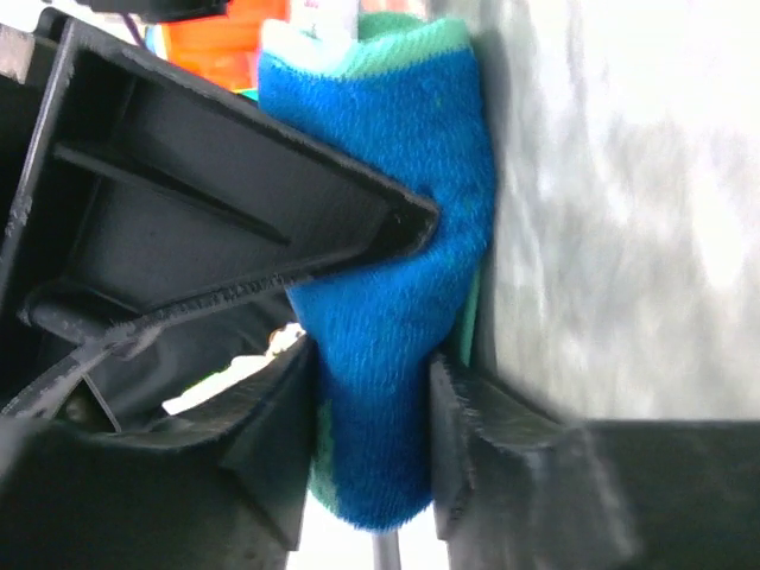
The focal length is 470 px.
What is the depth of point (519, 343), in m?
0.105
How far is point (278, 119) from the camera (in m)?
0.109
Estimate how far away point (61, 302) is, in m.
0.106
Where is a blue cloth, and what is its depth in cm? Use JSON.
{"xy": [407, 119], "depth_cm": 10.2}
